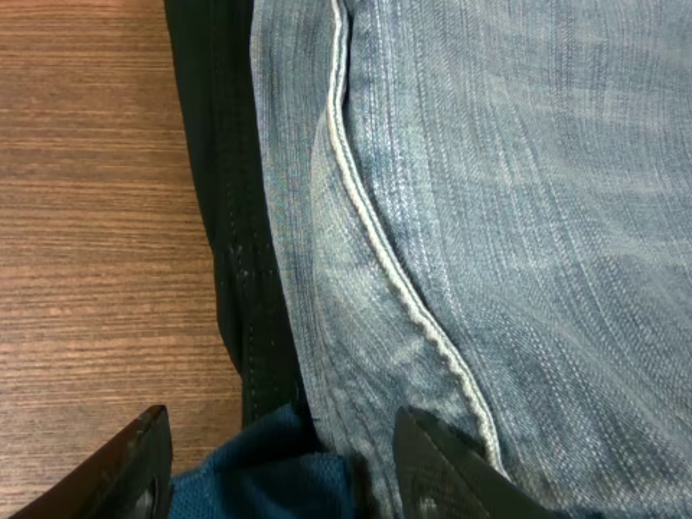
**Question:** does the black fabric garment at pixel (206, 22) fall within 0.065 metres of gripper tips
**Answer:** No.

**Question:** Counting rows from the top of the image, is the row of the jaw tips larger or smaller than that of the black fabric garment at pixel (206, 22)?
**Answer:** Larger.

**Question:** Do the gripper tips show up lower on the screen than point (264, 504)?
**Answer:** No.

